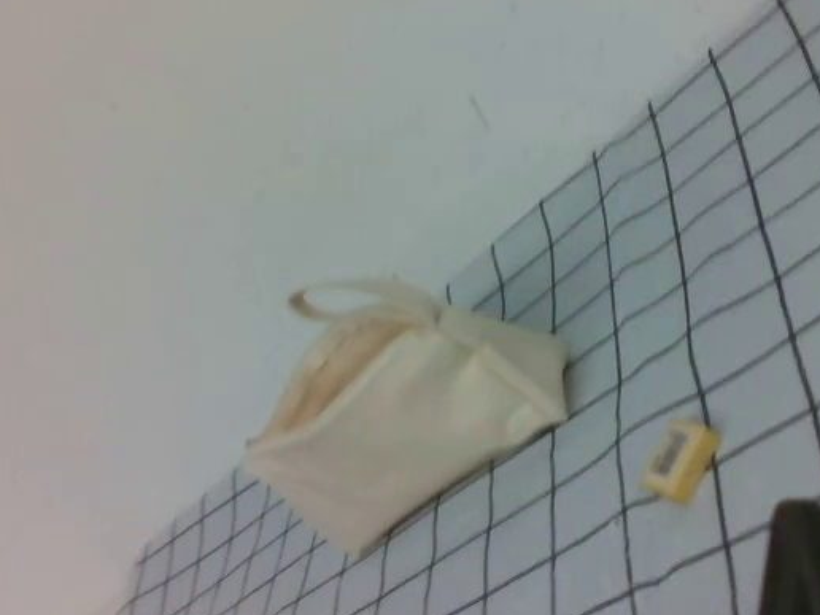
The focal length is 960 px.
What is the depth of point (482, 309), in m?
0.676
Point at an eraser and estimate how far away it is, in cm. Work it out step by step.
Location: (679, 461)
Edges: (661, 498), (702, 423)
Size in pixels = √((702 - 661)² + (498 - 423)²) = 85 px
Real size ≈ 3.7 cm
Distance = focal length × real size / size in pixels = 960 × 3.7 / 85 = 41.8 cm
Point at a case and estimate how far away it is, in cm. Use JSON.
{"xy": [409, 428], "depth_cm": 51.9}
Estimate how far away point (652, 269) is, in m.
0.537
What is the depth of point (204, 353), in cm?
79.3
